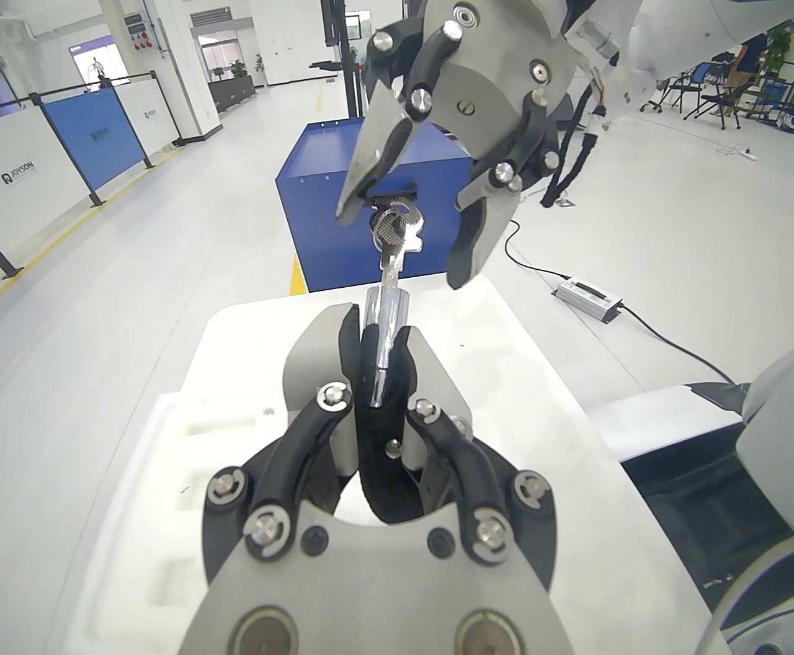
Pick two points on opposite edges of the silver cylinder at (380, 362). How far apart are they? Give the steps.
Real size ≈ 5.1 cm
Edge pixels: (377, 406), (388, 285)
Size in the image = √((388 - 377)² + (406 - 285)²) = 121 px
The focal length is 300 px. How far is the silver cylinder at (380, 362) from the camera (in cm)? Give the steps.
Distance = focal length × real size / size in the image = 300 × 5.1 / 121 = 12.6 cm
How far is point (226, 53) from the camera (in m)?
5.309
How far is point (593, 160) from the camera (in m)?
2.953
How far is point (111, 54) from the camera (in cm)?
389.6
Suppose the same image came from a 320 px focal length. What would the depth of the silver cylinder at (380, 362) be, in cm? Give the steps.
Distance = focal length × real size / size in the image = 320 × 5.1 / 121 = 13.5 cm
